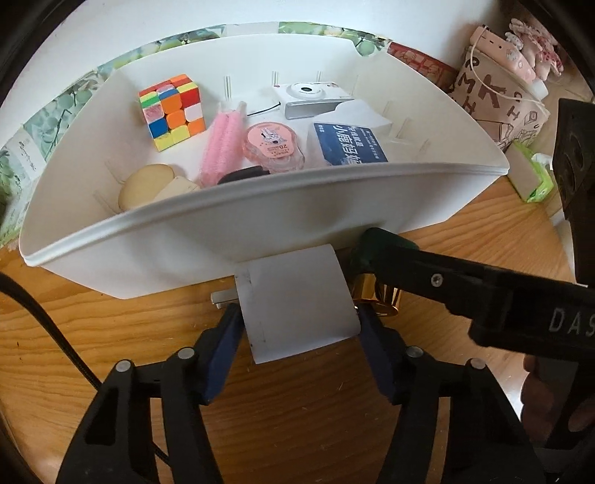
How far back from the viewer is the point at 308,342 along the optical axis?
102 millimetres

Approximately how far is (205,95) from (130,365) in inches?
11.15

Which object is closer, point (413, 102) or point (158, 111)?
point (158, 111)

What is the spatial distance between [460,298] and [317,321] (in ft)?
0.219

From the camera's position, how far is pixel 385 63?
0.636 ft

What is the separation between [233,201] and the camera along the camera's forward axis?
68mm

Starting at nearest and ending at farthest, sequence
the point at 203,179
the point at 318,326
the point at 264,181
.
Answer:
1. the point at 264,181
2. the point at 318,326
3. the point at 203,179

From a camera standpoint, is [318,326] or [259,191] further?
[318,326]

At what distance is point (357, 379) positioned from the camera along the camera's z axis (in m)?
0.121

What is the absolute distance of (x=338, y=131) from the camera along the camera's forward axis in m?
0.167

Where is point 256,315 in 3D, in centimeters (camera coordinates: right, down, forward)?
(-2.0, 3.2, 10.6)

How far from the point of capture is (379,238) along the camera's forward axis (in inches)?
4.83

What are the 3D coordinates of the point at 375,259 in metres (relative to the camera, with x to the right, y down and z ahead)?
(0.038, 0.005, 0.107)

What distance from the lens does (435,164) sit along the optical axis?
3.25 inches

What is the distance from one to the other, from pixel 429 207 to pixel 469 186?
33mm

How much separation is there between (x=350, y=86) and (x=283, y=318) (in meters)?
0.310

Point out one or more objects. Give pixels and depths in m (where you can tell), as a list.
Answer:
- black cable (48, 323)
- white bin (261, 193): 0.069 m
- blue box (347, 143): 0.160 m
- white charger block (298, 308): 0.109 m
- green tissue pack (531, 175)
- wooden table (111, 354)

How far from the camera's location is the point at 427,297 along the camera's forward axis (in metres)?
0.080
